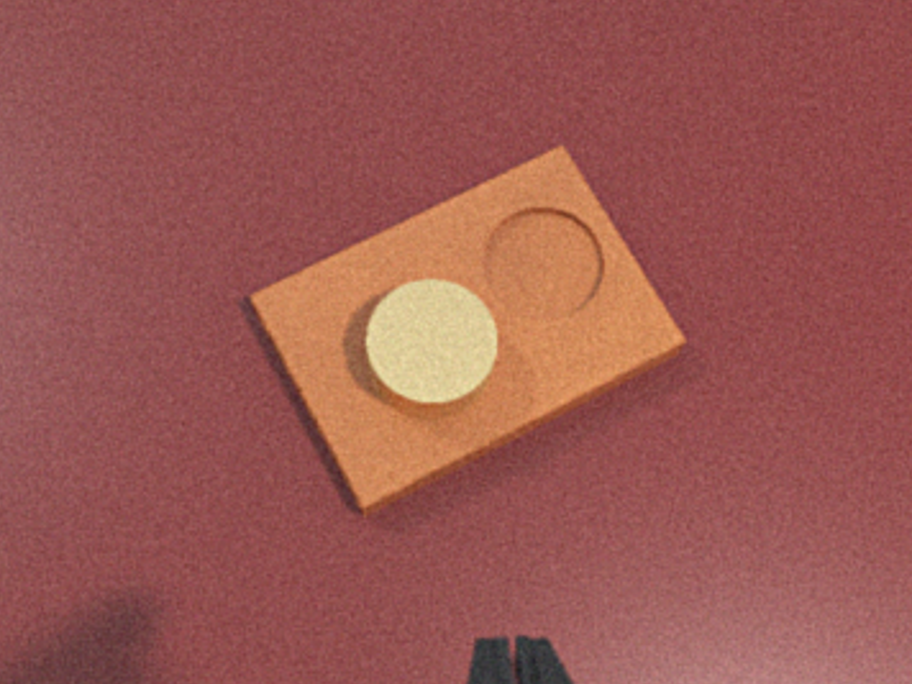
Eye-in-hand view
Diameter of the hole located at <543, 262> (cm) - 3.3 centimeters
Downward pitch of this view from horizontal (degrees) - 69°
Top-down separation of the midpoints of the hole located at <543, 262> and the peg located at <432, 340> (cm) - 4.2 centimeters
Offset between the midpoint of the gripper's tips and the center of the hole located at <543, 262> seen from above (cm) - 12.1 centimeters
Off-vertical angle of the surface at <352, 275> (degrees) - 90°
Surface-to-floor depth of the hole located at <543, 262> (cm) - 0.3 centimeters
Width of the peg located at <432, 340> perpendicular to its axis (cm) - 3.3 centimeters
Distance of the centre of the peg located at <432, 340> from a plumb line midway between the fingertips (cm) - 9.0 centimeters
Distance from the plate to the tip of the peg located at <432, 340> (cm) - 1.5 centimeters
